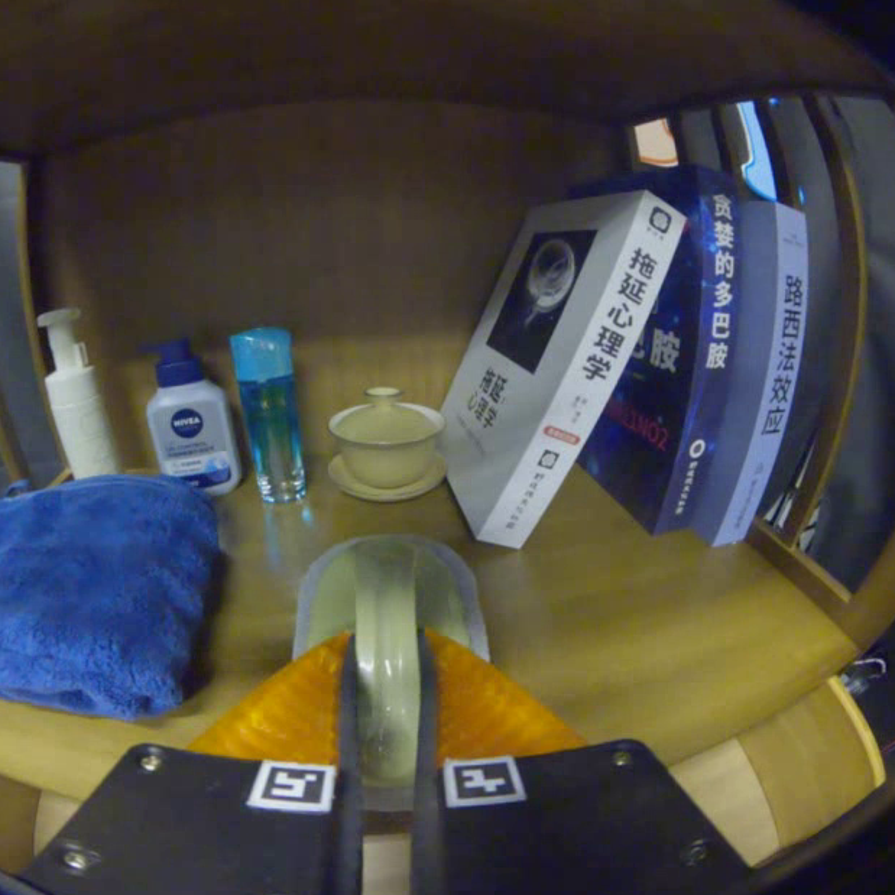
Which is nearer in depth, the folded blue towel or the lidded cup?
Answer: the folded blue towel
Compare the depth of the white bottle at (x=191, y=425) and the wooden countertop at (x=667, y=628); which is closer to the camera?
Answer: the wooden countertop
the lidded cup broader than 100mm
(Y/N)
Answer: N
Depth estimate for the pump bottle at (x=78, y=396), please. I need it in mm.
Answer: 302mm
